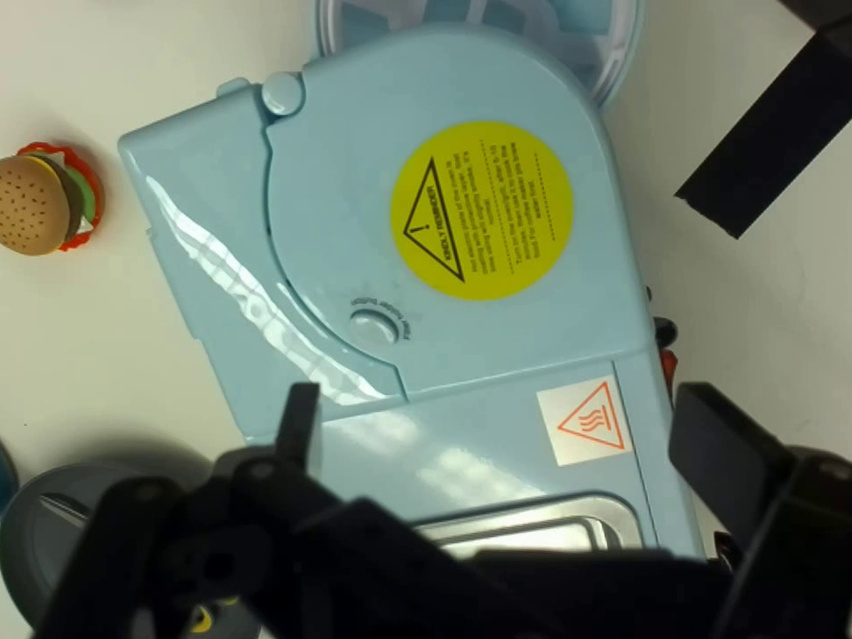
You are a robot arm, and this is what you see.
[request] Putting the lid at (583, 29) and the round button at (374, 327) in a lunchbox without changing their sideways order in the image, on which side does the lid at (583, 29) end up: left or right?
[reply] right
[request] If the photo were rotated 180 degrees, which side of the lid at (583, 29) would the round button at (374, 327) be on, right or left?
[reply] right
